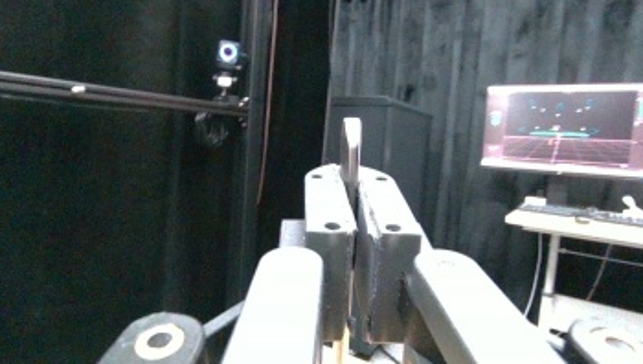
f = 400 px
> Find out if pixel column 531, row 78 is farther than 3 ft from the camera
Yep.
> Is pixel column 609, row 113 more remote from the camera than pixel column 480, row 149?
Nope.
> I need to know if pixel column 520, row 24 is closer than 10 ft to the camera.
Yep.
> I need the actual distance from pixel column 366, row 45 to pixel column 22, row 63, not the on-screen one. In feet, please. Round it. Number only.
6
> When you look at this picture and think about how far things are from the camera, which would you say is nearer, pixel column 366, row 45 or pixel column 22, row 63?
pixel column 22, row 63
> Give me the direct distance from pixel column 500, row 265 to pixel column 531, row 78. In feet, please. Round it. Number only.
3
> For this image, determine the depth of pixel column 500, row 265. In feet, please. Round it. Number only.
7
